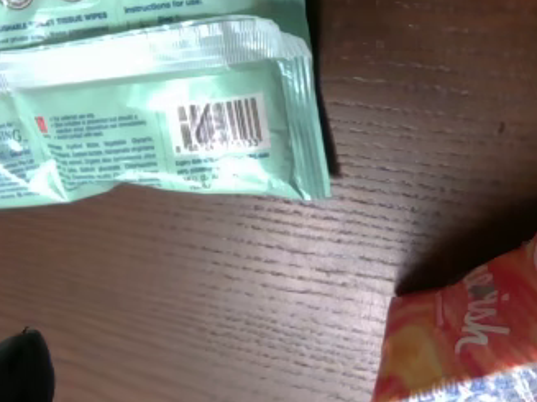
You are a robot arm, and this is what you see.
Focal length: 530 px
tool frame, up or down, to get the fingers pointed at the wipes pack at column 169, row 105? Up
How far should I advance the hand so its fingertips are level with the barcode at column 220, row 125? Roughly 7.4 cm
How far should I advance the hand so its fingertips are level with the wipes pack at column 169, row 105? Roughly 7.6 cm
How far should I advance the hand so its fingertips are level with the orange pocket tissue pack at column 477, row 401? Roughly 1.6 cm
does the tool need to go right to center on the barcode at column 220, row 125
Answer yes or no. No
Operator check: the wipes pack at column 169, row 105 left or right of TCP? Left
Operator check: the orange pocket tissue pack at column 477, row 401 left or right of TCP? Right
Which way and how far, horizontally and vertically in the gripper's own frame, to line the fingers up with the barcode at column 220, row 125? Left: 2.5 cm; up: 2.3 cm
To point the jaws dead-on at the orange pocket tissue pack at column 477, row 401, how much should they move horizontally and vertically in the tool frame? Right: 3.8 cm; down: 2.2 cm
